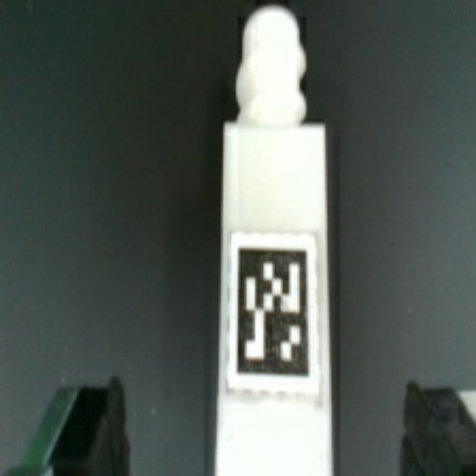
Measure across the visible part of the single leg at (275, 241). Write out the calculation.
Real size ≈ 3.0 cm
Edge pixels: (222, 241), (326, 241)
Size in pixels = 326 − 222 = 104 px
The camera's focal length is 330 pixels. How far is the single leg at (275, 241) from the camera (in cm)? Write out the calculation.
Depth = focal length × real size ÷ size in pixels = 330 × 3.0 ÷ 104 = 9.5 cm
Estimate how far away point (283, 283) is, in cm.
9.5
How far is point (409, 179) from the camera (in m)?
0.13
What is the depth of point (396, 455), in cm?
11.5
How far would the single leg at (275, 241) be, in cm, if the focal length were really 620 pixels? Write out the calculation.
Depth = focal length × real size ÷ size in pixels = 620 × 3.0 ÷ 104 = 17.9 cm
